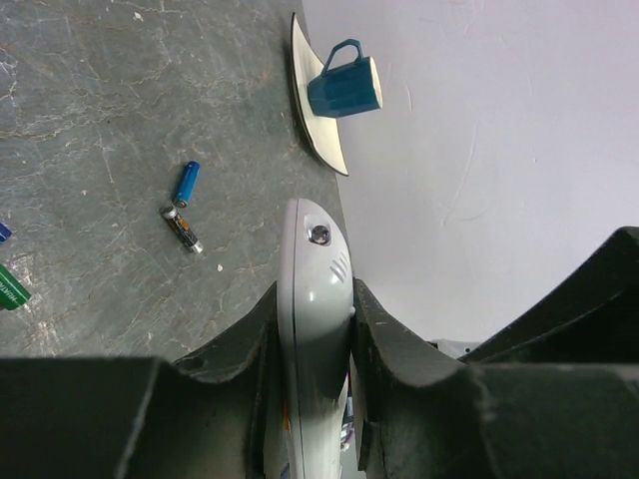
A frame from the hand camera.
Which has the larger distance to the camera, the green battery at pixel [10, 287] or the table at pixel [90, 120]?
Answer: the table
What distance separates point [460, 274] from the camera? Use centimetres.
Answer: 77.5 centimetres
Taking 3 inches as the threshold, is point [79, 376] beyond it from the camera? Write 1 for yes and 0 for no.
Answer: 0
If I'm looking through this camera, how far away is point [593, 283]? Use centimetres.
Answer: 14.9 centimetres
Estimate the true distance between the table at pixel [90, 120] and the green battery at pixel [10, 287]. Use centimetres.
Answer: 11.4 centimetres
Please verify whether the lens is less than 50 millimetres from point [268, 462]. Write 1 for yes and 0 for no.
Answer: 0
